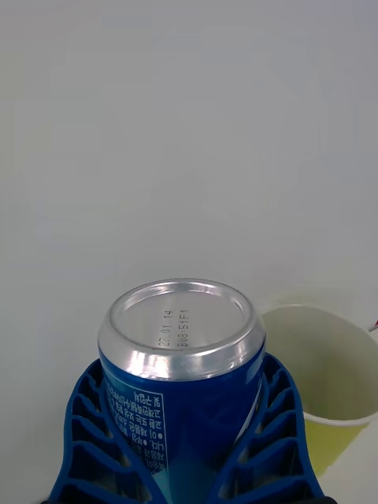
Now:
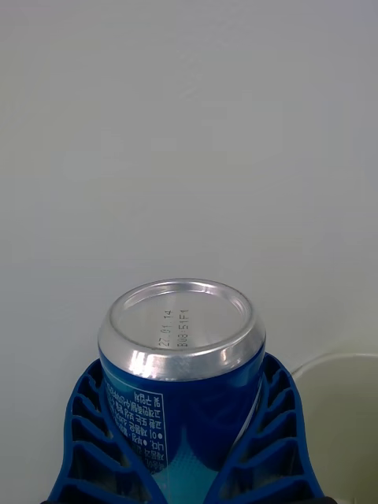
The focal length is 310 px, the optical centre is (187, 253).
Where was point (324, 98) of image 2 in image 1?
[288, 146]
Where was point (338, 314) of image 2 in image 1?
[288, 280]
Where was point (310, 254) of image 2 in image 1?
[272, 243]
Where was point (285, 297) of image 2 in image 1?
[253, 268]
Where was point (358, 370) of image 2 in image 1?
[298, 315]
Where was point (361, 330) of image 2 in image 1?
[303, 290]
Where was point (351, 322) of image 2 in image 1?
[297, 285]
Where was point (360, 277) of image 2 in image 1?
[305, 257]
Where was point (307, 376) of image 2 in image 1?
[264, 317]
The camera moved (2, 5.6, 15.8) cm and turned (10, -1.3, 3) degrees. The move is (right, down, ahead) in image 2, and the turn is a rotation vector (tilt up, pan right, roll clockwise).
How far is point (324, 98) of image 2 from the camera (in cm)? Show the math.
Match in image 1: (288, 146)
Lens distortion: small
With the camera's turn undone = (288, 146) rotated by (-10, 1.3, -3) degrees = (287, 198)
Disparity in y = 198 - 98 = 100 px
Pixels from centre = 198 - 253 = -55 px
Depth = (focal length × move down - pixels from centre × move ahead) / disparity = (310 × 5.6 - (-55) × 15.8) / 100 = (1736 - (-869)) / 100 = 2605 / 100 = 26.1 cm
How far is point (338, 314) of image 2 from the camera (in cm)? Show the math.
Match in image 1: (288, 280)
Lens distortion: small
With the camera's turn undone = (288, 280) rotated by (-10, 1.3, -3) degrees = (302, 331)
Disparity in x = 302 - 338 = -36 px
Pixels from centre = 302 - 187 = 115 px
Depth = (focal length × move right - pixels from centre × move ahead) / disparity = (310 × 2 - 115 × 15.8) / (-36) = (620 - 1817) / (-36) = -1197 / (-36) = 33.2 cm
